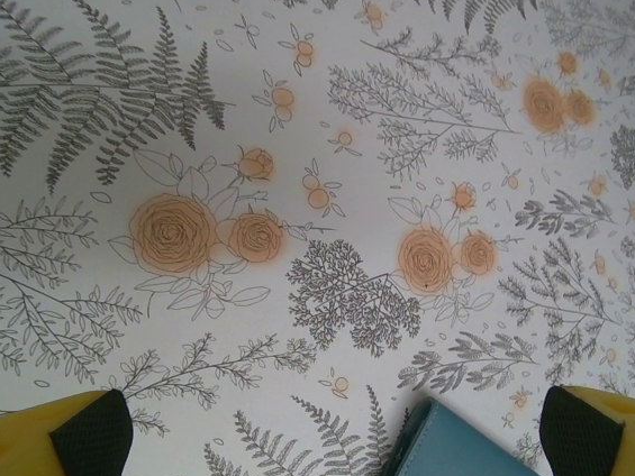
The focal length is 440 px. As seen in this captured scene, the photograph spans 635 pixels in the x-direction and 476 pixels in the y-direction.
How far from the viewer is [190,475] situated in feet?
0.645

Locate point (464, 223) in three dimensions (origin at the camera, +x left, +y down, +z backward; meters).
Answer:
(-0.096, -0.009, -0.284)

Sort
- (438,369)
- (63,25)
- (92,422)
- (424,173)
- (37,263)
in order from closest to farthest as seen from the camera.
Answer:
1. (92,422)
2. (37,263)
3. (63,25)
4. (438,369)
5. (424,173)

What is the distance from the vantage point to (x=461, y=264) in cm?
27.7

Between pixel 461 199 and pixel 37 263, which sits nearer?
pixel 37 263

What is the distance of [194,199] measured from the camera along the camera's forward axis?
0.726 ft

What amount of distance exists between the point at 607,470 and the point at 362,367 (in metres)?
0.172

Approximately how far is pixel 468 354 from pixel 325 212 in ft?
0.410

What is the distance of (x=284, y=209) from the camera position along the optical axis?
23.9 cm

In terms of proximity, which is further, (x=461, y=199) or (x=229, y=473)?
(x=461, y=199)

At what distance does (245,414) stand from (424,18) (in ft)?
0.915

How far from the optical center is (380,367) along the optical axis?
24.3cm

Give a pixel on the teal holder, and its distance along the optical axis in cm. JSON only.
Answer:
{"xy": [464, 473], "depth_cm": 23.2}

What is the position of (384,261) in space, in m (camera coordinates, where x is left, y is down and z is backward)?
(-0.040, 0.014, -0.256)

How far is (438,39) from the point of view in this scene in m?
0.306

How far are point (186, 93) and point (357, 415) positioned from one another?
193mm

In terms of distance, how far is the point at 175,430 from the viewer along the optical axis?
19.8cm

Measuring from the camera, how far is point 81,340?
0.627ft
